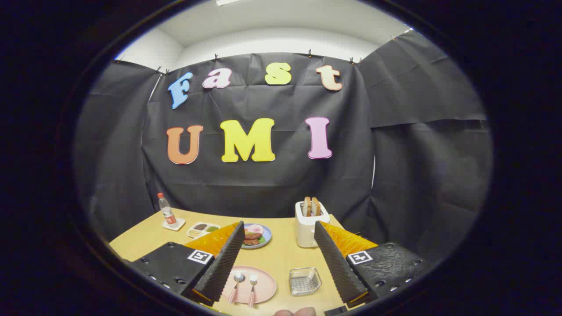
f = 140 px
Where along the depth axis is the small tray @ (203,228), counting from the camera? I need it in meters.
0.525
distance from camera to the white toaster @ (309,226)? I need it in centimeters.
43.2
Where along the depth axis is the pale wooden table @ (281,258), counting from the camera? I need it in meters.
0.399
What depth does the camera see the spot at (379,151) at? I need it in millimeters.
763
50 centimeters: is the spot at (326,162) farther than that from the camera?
Yes
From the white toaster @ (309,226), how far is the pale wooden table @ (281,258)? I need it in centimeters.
18.9
